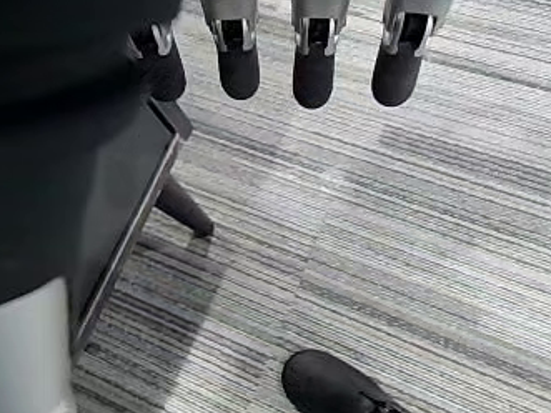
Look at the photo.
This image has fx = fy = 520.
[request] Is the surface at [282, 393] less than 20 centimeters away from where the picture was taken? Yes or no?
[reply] no
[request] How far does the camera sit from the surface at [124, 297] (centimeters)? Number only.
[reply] 62.0
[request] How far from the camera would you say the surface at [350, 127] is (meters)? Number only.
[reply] 0.651
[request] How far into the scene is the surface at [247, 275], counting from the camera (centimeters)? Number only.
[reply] 60.5
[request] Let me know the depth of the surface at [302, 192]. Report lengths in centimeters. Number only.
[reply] 63.1
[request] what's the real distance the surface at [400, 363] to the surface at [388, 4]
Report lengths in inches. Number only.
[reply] 18.7
